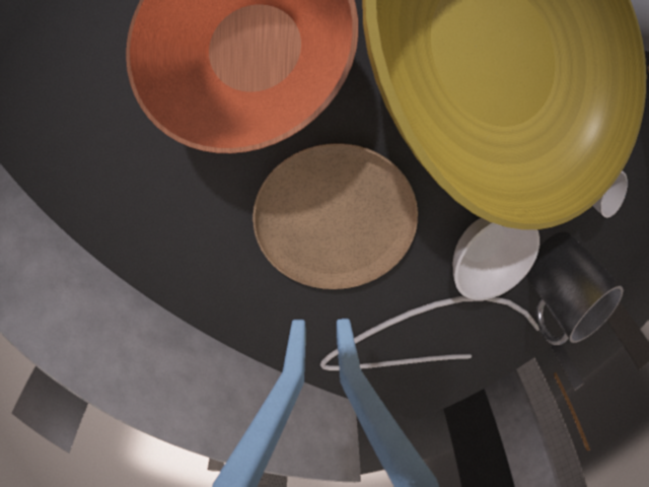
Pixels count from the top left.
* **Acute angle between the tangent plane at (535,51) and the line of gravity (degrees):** 90°
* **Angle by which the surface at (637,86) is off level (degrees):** 87°
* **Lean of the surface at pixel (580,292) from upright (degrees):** 0°
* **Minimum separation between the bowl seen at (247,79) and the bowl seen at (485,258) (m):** 0.15 m
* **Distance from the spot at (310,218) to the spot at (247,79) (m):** 0.12 m
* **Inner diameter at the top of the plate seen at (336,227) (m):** 0.13 m
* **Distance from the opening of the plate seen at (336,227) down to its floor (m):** 0.01 m
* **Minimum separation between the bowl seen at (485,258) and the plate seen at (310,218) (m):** 0.04 m
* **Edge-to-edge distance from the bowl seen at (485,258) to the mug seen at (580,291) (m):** 0.04 m
